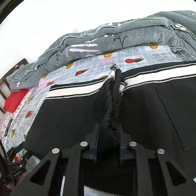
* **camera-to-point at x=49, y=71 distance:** 65.2 centimetres
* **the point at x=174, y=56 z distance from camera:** 27.4 centimetres
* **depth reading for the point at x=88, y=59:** 48.8 centimetres
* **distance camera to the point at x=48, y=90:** 43.6 centimetres
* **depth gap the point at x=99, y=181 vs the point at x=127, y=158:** 2.8 centimetres
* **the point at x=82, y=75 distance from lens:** 39.6 centimetres
